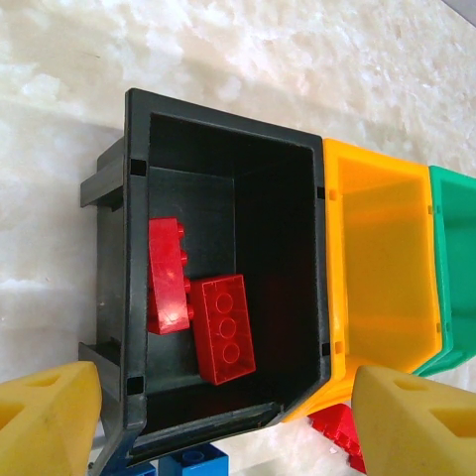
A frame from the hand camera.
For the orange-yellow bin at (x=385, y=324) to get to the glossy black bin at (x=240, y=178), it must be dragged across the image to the left.
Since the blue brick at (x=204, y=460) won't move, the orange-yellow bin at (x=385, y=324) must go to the left in the image to meet it.
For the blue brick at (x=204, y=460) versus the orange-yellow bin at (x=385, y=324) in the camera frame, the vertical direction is down.
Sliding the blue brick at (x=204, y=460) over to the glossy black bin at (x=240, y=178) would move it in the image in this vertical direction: up.
